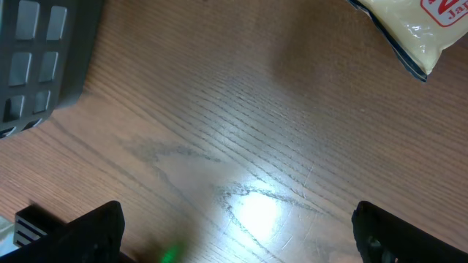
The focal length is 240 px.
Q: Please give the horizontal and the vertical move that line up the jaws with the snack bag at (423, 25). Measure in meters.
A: right: 0.104 m and up: 0.068 m
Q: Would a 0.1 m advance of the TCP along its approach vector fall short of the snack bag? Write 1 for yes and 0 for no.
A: 0
